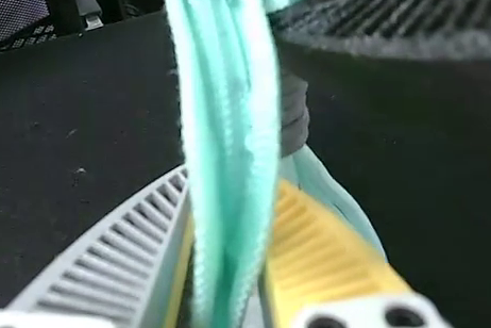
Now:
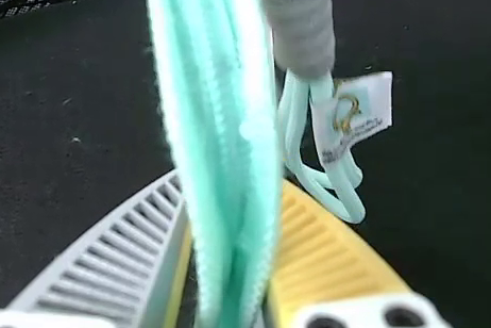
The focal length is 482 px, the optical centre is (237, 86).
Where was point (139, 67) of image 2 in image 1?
[144, 96]
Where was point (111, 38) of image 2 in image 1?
[116, 68]
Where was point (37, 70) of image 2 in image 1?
[44, 100]
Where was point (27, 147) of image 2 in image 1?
[32, 176]
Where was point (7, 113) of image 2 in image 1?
[14, 143]
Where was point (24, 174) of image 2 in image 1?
[30, 203]
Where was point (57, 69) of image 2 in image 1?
[64, 99]
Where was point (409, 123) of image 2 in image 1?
[413, 149]
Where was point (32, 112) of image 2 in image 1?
[38, 141]
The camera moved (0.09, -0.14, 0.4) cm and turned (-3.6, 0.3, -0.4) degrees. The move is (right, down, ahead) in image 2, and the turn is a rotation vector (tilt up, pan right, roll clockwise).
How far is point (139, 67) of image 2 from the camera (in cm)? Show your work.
Match in image 1: (144, 96)
Lens distortion: small
With the camera's turn undone = (144, 96) rotated by (3.6, -0.3, 0.4) degrees = (141, 65)
Disparity in x = 141 - 139 = 2 px, too small to triangulate
Depth ≈ 36.0 cm
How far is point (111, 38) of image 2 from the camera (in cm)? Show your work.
Match in image 1: (116, 68)
Lens distortion: small
With the camera's turn undone = (116, 68) rotated by (3.6, -0.3, 0.4) degrees = (113, 37)
Disparity in x = 113 - 111 = 2 px, too small to triangulate
Depth ≈ 38.4 cm
